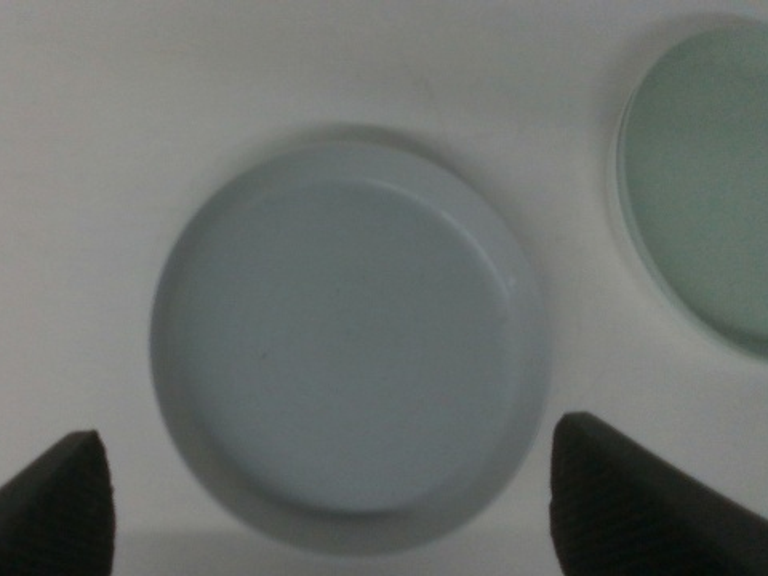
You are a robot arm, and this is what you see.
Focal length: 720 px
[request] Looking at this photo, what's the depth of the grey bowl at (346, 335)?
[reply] 33.3 cm
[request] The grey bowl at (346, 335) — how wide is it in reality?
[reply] 18.5 cm
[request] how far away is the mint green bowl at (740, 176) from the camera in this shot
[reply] 38.8 cm
